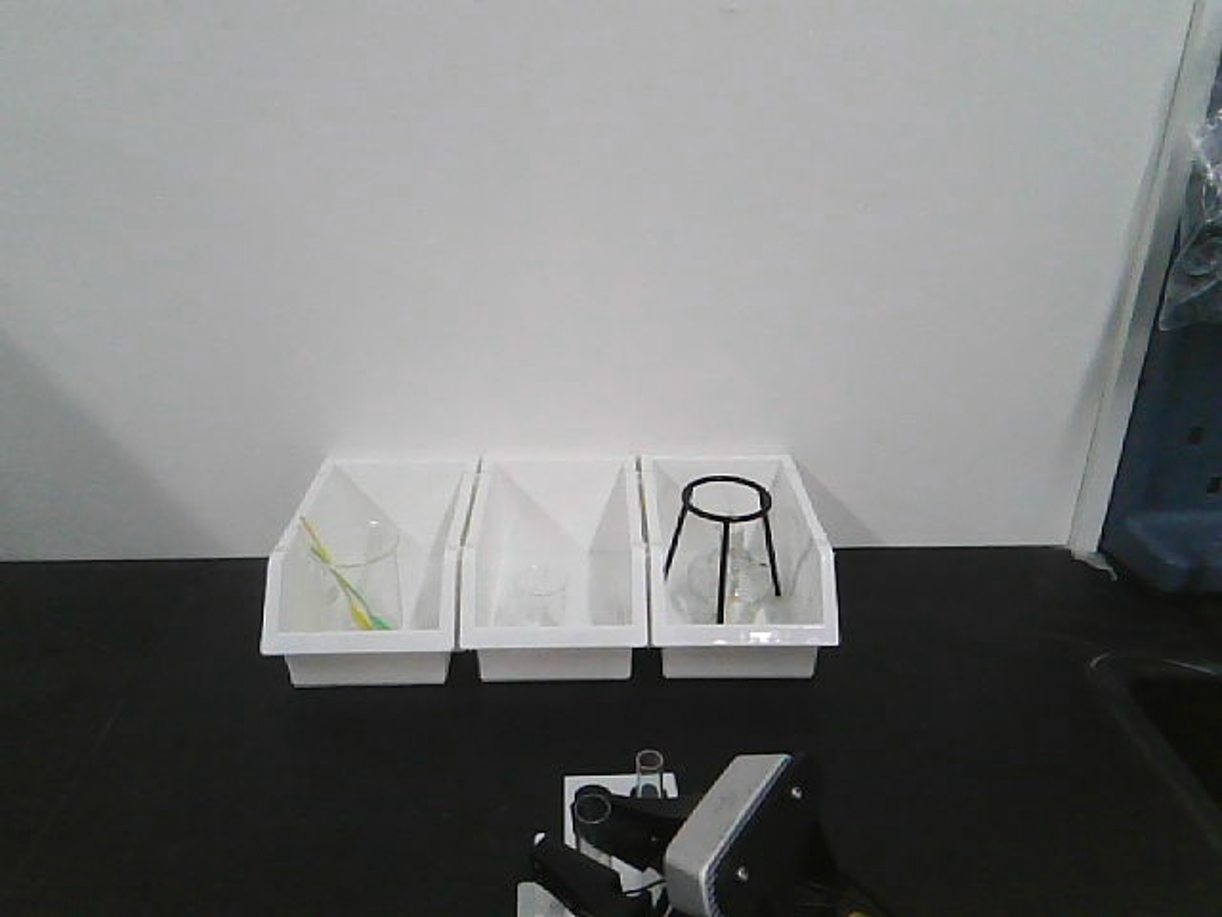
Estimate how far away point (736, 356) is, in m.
0.914
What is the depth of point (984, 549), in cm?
101.3
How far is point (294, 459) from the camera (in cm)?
94.9
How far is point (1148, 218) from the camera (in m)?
0.862
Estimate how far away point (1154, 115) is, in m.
0.822
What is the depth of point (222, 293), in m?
0.882
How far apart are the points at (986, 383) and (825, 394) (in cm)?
16.4
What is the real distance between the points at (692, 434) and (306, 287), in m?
0.397
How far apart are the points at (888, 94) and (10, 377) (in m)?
0.857
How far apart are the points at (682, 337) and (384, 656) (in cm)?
40.1
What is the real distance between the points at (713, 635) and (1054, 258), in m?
0.490
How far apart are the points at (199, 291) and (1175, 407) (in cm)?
94.5
